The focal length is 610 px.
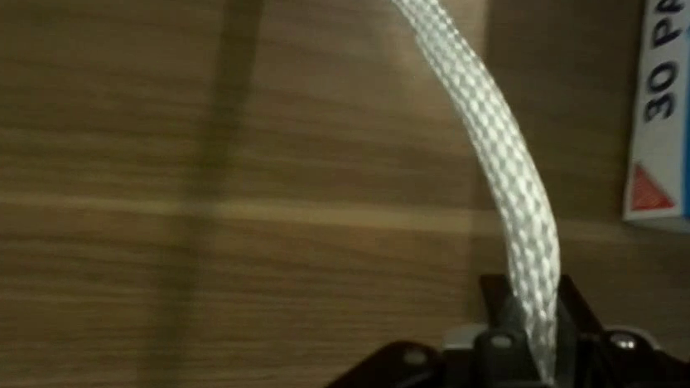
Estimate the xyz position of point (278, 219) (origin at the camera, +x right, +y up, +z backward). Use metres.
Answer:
(-0.029, -0.011, -0.273)

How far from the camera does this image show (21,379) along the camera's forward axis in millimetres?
237

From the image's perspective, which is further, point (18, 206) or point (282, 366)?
point (282, 366)

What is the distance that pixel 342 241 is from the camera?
282 millimetres

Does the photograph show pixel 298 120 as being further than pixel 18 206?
Yes

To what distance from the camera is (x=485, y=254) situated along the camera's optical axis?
0.307m

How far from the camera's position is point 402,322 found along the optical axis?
289mm

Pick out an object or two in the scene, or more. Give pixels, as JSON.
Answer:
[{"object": "rope", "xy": [493, 118]}]

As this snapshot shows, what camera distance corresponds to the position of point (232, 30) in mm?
272

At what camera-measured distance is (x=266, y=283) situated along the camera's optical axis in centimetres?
26.9

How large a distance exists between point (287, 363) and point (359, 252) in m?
0.060

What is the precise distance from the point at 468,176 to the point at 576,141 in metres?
0.074

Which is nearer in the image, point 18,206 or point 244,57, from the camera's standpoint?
point 18,206

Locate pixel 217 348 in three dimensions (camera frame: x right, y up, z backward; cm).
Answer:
(-5.3, -6.5, -26.1)

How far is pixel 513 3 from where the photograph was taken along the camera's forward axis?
0.322 m

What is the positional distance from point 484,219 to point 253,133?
12.3 centimetres

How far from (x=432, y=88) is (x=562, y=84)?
0.271 ft

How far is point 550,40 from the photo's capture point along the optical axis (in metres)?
0.329
